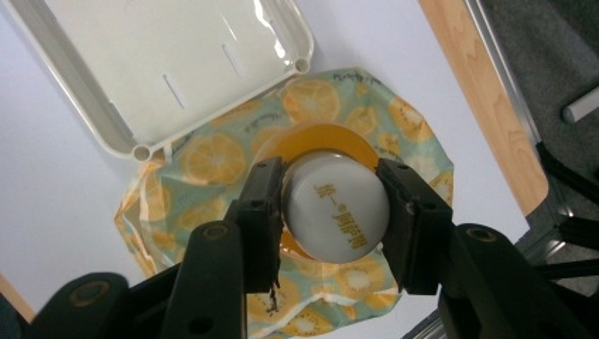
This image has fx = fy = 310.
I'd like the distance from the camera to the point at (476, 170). 37.8 cm
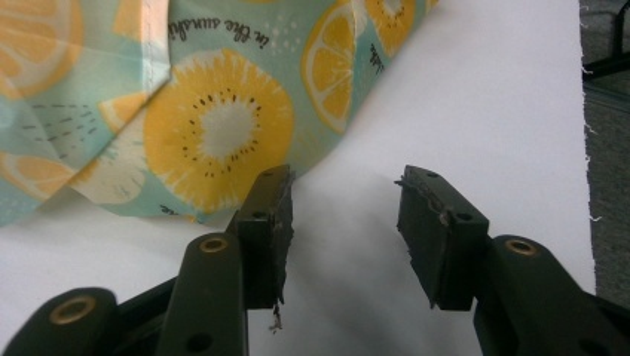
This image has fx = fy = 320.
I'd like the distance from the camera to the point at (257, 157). 10.6 cm
